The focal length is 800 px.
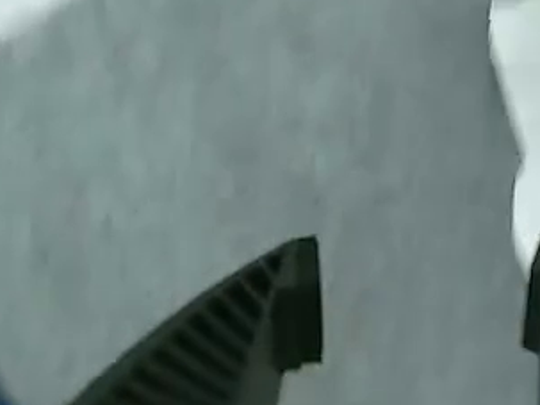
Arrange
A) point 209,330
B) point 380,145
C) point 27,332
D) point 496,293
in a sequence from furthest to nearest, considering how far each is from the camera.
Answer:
point 27,332, point 380,145, point 496,293, point 209,330

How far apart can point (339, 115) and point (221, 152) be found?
0.056 meters

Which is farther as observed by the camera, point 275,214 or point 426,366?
point 275,214

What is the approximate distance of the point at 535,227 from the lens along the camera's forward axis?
0.949ft

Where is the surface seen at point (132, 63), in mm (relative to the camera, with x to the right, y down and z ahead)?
(-64, -66, 386)

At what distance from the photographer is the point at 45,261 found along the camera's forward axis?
38.5cm

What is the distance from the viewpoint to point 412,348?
0.303m

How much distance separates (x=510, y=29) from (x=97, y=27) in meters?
0.202

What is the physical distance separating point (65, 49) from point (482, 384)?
253 millimetres

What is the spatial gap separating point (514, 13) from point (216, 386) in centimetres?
24.9

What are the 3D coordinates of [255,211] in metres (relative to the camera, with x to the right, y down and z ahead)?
(-0.006, 0.004, 0.342)

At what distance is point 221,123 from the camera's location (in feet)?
1.173

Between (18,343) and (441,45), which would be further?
(18,343)

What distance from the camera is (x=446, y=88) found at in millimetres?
314

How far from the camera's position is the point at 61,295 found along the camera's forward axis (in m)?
0.377

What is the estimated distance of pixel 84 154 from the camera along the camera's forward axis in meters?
0.387

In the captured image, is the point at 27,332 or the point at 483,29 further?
the point at 27,332

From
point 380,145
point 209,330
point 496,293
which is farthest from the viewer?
point 380,145

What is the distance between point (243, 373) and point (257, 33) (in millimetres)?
272

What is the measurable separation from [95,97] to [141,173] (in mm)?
49

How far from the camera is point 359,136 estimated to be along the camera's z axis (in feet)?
1.074

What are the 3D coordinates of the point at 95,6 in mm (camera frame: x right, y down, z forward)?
(-86, -97, 403)

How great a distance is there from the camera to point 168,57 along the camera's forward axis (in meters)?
0.377
